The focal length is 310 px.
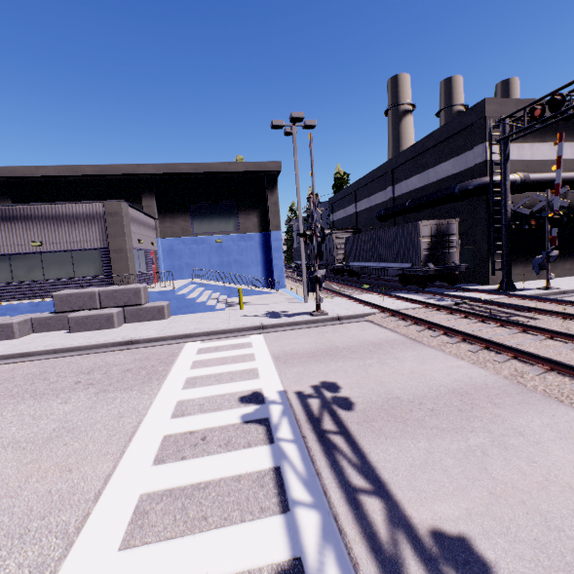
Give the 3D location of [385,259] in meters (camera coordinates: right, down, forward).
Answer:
(6.98, -1.94, 21.91)

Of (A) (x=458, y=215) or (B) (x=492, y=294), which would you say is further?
(A) (x=458, y=215)

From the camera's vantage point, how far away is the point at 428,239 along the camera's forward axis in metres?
17.7

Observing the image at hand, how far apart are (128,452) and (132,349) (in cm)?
719

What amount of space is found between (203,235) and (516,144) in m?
22.8

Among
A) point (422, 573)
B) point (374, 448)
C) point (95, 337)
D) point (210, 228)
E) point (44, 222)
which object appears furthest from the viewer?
point (210, 228)

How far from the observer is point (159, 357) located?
34.1ft

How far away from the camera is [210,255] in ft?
87.3

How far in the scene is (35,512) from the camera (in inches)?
160

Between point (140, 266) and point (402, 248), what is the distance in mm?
17103

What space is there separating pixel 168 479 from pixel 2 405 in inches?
231

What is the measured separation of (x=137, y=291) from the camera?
1551 centimetres

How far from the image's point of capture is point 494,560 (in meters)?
2.93

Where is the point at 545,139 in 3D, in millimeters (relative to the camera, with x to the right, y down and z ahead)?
(15970, -9106, 18824)

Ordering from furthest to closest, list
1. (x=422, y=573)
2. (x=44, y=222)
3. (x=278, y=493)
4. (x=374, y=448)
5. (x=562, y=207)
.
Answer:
(x=562, y=207) → (x=44, y=222) → (x=374, y=448) → (x=278, y=493) → (x=422, y=573)

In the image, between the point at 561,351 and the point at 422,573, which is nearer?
the point at 422,573

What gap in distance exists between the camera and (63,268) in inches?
686

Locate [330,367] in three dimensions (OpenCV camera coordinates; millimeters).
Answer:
(1149, 2109, 8158)

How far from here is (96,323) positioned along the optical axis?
1439 centimetres

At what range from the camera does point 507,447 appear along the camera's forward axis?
14.7 ft

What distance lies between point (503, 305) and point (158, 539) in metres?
14.0

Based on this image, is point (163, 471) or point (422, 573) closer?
point (422, 573)

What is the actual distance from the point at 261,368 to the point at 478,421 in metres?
5.11
